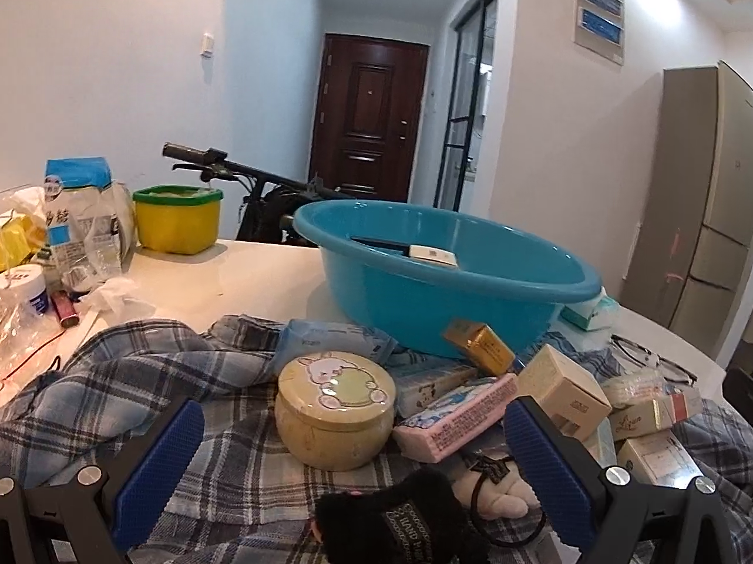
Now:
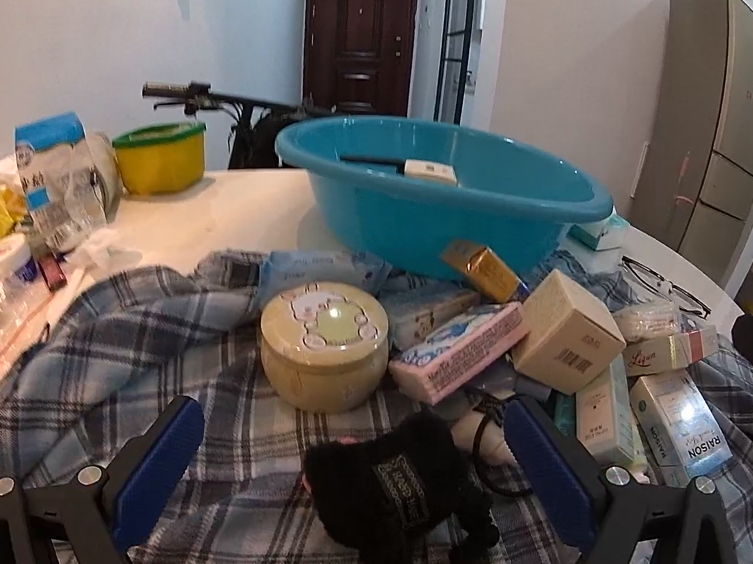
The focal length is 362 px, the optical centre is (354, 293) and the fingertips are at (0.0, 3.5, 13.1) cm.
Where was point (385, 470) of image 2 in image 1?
[393, 516]
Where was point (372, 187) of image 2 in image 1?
[379, 266]
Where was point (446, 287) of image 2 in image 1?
[446, 363]
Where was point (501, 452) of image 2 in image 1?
[496, 507]
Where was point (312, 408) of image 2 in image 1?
[320, 464]
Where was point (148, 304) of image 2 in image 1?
[166, 354]
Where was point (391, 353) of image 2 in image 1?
[396, 419]
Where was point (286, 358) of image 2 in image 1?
[303, 414]
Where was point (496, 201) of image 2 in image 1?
[494, 284]
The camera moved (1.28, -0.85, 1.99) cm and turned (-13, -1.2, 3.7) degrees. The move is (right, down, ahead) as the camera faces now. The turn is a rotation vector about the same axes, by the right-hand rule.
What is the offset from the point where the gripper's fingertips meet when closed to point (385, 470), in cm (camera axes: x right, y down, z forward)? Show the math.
Match in image 1: (393, 516)
Lens distortion: too large to triangulate
Estimated depth ≈ 13.1 cm
Right of the camera ≈ 1.2 cm
Down from the camera ≈ 7.0 cm
Offset = (right, down, depth) − fingertips = (1.2, 7.0, 13.1) − (0.0, 3.5, 13.1) = (1.2, 3.5, 0.0) cm
Would the fingertips close on that exact spot? no
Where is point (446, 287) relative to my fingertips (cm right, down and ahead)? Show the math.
Match in image 1: (446, 363)
Lens distortion: too large to triangulate
Estimated depth ≈ 25.4 cm
Right of the camera = (x − centre x) × depth / focal length = (446 − 354) × 25.4 / 362 = 6.5 cm
Down from the camera = (y − centre y) × depth / focal length = (287 − 293) × 25.4 / 362 = -0.4 cm
Offset = (right, down, depth) − fingertips = (6.5, -0.4, 25.4) − (0.0, 3.5, 13.1) = (6.5, -3.9, 12.3) cm
Would the fingertips close on that exact spot? no
